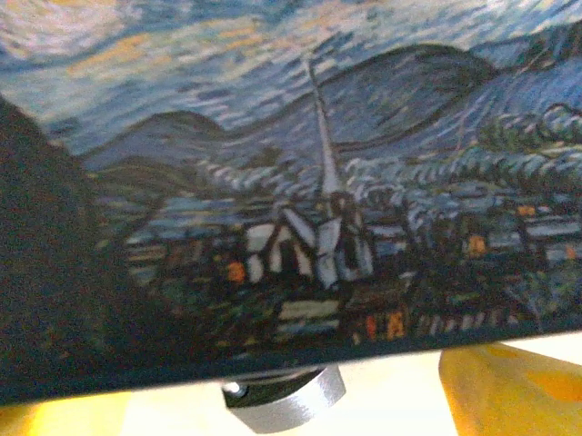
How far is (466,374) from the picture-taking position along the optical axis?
8.2 centimetres

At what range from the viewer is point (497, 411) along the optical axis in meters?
0.07

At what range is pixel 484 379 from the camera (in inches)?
2.95

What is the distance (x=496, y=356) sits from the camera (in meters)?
0.08

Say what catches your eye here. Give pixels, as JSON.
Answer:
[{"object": "padlock", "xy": [284, 398]}, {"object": "blue painted tin", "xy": [300, 182]}]

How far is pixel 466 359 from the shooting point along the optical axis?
0.273ft

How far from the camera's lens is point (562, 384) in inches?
2.70

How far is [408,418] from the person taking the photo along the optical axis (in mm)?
122

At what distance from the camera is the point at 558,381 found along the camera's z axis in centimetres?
6.9
